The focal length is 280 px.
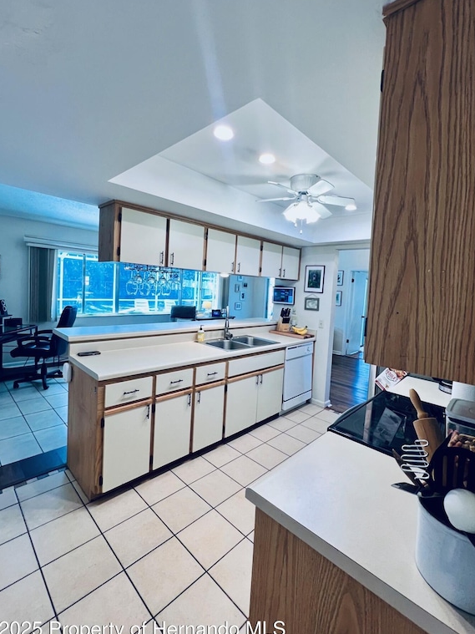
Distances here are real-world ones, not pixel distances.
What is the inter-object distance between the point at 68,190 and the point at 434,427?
9.06 feet

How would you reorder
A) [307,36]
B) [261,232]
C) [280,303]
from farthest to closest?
[280,303] → [261,232] → [307,36]

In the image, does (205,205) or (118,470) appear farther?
(205,205)

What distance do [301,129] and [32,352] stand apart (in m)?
4.46

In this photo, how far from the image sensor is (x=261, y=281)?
8.15 metres

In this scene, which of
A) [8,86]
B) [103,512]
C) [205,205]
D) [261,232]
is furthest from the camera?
[261,232]

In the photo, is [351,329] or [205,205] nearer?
[205,205]

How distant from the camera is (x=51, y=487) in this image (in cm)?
216

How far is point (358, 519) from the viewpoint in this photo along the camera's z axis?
812mm

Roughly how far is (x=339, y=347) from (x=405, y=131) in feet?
22.6

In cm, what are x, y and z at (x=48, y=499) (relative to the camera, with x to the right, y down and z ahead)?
(-129, 124, 205)

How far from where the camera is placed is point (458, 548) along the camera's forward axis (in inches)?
22.2

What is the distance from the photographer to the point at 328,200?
2.20 meters

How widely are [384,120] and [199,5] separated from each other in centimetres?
59

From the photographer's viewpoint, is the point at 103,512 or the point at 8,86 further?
the point at 103,512

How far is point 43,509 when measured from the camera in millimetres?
1960

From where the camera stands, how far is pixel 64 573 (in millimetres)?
1550

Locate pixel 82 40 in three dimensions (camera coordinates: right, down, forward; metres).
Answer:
(-0.48, -0.86, 0.86)

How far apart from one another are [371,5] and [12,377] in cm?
521

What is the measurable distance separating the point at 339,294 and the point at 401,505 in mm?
6272

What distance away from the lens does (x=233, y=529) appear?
184 centimetres

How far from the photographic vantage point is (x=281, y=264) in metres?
3.82

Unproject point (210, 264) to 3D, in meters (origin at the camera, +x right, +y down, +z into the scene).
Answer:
(-0.28, -0.58, 3.02)
